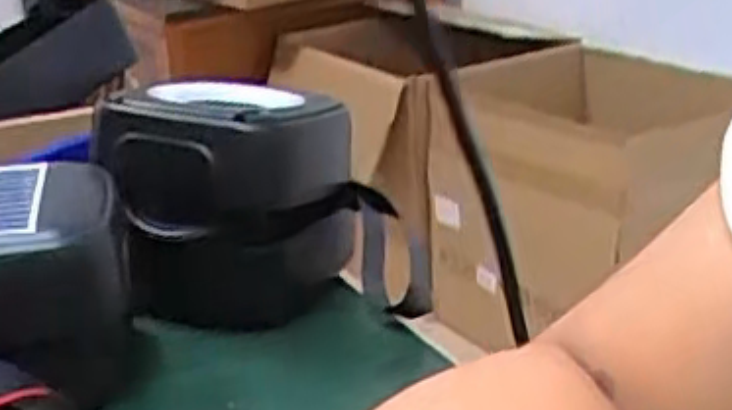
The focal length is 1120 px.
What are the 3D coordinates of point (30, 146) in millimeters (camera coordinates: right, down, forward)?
(-188, -33, 618)

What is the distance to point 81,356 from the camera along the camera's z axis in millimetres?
432

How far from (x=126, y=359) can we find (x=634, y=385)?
238mm

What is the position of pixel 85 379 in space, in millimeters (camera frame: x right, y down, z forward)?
(-112, 70, 440)

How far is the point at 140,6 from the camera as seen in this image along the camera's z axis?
272.3 cm

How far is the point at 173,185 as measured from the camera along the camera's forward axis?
0.50 metres

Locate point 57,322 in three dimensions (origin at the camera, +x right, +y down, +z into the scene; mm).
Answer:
(-118, 45, 422)

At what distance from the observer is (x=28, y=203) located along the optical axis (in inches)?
18.26

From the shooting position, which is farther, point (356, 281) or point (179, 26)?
point (179, 26)

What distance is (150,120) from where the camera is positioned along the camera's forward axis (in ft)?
1.63

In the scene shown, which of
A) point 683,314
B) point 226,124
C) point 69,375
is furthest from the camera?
point 226,124

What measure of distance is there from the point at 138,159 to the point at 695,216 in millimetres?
280

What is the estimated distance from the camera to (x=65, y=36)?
0.70m

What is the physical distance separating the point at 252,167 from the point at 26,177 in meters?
0.10

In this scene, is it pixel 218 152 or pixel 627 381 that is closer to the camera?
pixel 627 381

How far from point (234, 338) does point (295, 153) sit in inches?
3.52

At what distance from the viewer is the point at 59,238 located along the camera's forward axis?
414mm

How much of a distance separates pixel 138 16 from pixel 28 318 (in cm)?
235.8

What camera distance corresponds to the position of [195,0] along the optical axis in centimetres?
281.6

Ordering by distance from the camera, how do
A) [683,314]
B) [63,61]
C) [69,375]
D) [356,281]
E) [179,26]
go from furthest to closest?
[179,26]
[63,61]
[356,281]
[69,375]
[683,314]

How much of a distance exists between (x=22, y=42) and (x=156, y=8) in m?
2.12

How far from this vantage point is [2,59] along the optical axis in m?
0.66

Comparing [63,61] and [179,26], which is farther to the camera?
[179,26]
